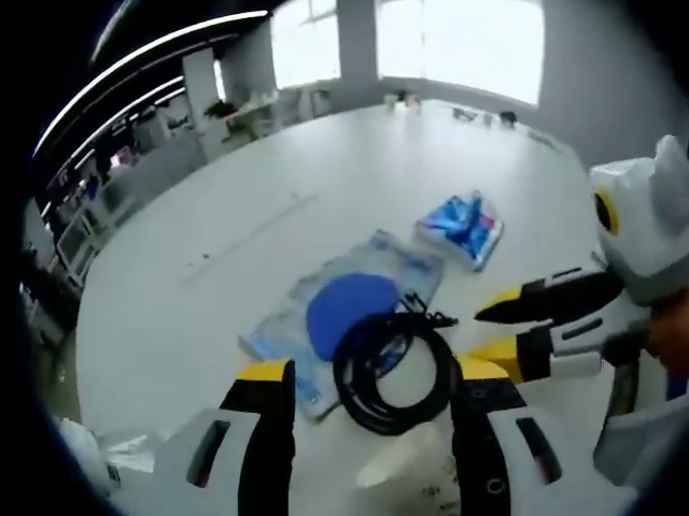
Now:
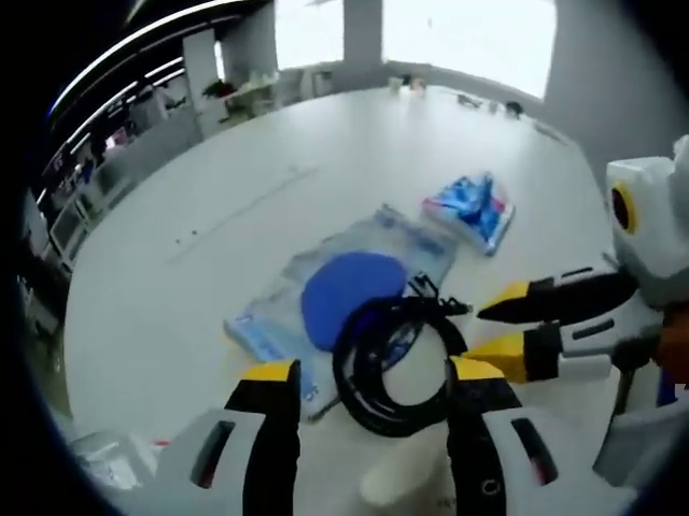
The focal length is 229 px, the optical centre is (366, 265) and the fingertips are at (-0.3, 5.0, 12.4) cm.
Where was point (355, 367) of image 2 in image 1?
[353, 374]
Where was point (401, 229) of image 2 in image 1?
[393, 251]
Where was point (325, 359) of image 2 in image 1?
[327, 368]
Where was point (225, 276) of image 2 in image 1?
[237, 298]
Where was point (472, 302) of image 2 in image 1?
[457, 316]
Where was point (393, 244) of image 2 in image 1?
[387, 265]
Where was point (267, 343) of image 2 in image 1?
[275, 354]
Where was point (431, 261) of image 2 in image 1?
[420, 280]
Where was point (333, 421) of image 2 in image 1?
[335, 422]
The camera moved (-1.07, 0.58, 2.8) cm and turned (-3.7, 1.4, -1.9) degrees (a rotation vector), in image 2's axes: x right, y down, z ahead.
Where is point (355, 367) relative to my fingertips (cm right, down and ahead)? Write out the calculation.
Same point in image 1: (353, 374)
Lens distortion: too large to triangulate
Depth ≈ 15.7 cm
Right of the camera ≈ -0.9 cm
Down from the camera ≈ 7.6 cm
From the fingertips = (right, down, depth) - fingertips = (-0.9, 7.6, 15.7) - (-0.3, 5.0, 12.4) = (-0.6, 2.6, 3.3) cm
Would closing now pinch that exact spot? no
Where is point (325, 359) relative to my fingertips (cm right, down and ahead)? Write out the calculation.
Same point in image 1: (327, 368)
Lens distortion: small
Without the rotation = (327, 368) rotated by (3.7, -1.4, 1.9) degrees = (319, 350)
Disparity in y = 350 - 359 = -9 px, too small to triangulate
Depth ≈ 16.9 cm
Right of the camera ≈ -3.3 cm
Down from the camera ≈ 7.5 cm
From the fingertips = (right, down, depth) - fingertips = (-3.3, 7.5, 16.9) - (-0.3, 5.0, 12.4) = (-3.0, 2.5, 4.5) cm
Would closing now pinch that exact spot? no
